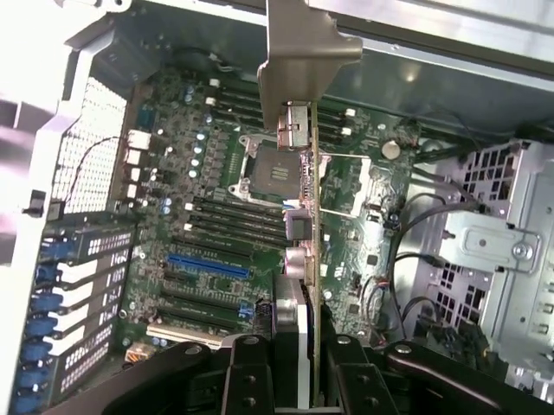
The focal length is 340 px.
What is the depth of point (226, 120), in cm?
37.2
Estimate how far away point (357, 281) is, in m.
0.370
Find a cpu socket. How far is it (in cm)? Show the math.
Location: (270, 170)
Opposite edges: (261, 204), (275, 139)
Span in the image = sqrt((275 - 261)^2 + (204 - 139)^2) = 66 px
True span ≈ 7.2 cm
Depth = focal length * true span / span in the image = 340 * 7.2 / 66 = 37.1 cm
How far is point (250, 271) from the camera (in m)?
0.377
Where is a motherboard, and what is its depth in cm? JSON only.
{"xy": [210, 188], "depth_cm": 37.5}
